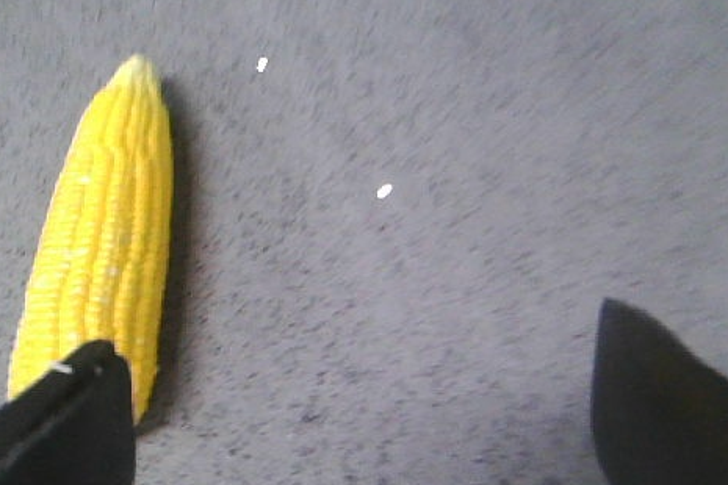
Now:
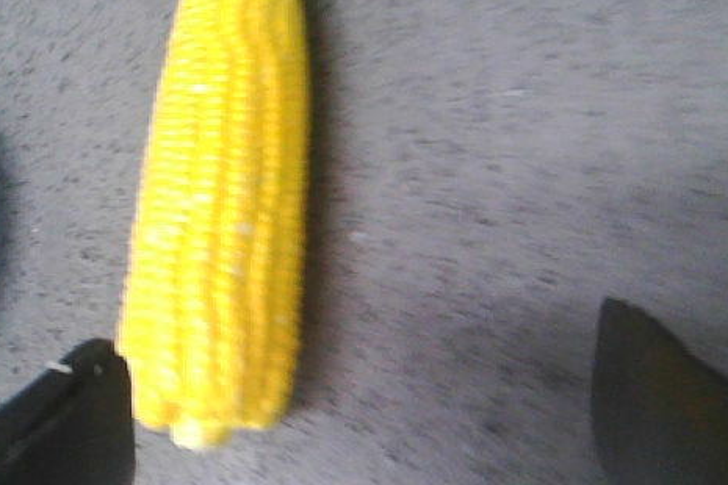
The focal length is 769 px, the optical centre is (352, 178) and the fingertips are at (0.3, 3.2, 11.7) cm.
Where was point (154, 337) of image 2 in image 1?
[37, 351]
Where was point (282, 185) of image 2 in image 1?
[145, 245]
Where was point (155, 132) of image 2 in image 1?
[49, 215]
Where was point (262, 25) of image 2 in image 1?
[136, 139]
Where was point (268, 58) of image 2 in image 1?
[139, 161]
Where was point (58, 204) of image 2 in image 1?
out of view
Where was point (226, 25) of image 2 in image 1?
[108, 139]
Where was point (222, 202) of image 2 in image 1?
[96, 254]
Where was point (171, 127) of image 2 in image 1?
[61, 208]
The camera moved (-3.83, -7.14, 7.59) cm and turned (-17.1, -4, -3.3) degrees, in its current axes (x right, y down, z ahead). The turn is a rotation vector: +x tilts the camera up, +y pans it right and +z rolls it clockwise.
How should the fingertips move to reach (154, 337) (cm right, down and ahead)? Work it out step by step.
Match in image 1: (37, 351)
Lens distortion: small
Without the rotation = (37, 351) rotated by (17.1, 4, 3.3) degrees = (101, 101)
Parallax in y = 101 − 337 = -236 px
Pixels from centre = 101 − 178 = -77 px
Depth = (focal length × move down − pixels from centre × move ahead) / parallax = (769 × (-7.14) − (-77) × 7.59) / (-236) = (-5490.66 − (-584.43)) / (-236) = -4906.23 / (-236) = 20.8 cm
Right of the camera = (x − centre x) × depth / focal length = (154 − 352) × 20.8 / 769 = -5.4 cm
Down from the camera = (y − centre y) × depth / focal length = (337 − 178) × 20.8 / 769 = 4.3 cm
Offset = (right, down, depth) − fingertips = (-5.4, 4.3, 20.8) − (0.3, 3.2, 11.7) = (-5.7, 1.1, 9.1) cm
Between the fingers? no
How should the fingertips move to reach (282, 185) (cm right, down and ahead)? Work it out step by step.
Match in image 1: (145, 245)
Lens distortion: small
Without the rotation = (145, 245) rotated by (17.1, 4, 3.3) degrees = (201, 3)
Parallax in y = 3 − 185 = -182 px
Pixels from centre = 3 − 178 = -175 px
Depth = (focal length × move down − pixels from centre × move ahead) / parallax = (769 × (-7.14) − (-175) × 7.59) / (-182) = (-5490.66 − (-1328.25)) / (-182) = -4162.41 / (-182) = 22.9 cm
Right of the camera = (x − centre x) × depth / focal length = (282 − 352) × 22.9 / 769 = -2.1 cm
Down from the camera = (y − centre y) × depth / focal length = (185 − 178) × 22.9 / 769 = 0.2 cm
Offset = (right, down, depth) − fingertips = (-2.1, 0.2, 22.9) − (0.3, 3.2, 11.7) = (-2.4, -3.0, 11.2) cm
Between the fingers? no
